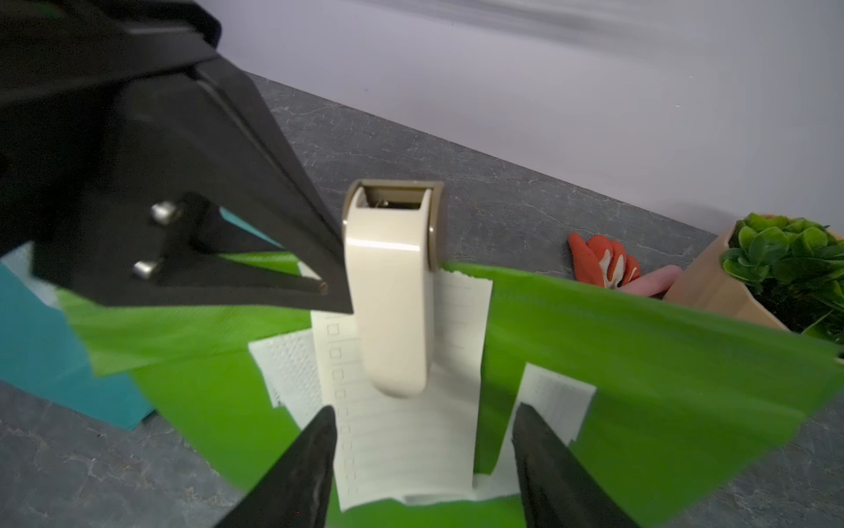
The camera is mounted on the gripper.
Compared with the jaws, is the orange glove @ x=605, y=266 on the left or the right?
right
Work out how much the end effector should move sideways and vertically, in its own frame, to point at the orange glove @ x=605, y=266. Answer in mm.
222 to the right, 87 down
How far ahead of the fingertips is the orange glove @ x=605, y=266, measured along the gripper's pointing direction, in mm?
263
